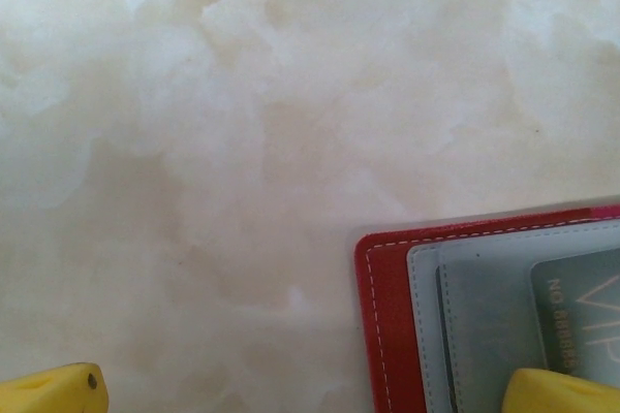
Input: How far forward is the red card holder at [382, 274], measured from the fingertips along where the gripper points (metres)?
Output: 0.018 metres
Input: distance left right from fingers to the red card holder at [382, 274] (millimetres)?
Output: 19 millimetres right
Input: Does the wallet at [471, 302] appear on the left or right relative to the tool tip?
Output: right
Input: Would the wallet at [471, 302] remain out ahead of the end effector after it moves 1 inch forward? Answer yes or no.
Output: no
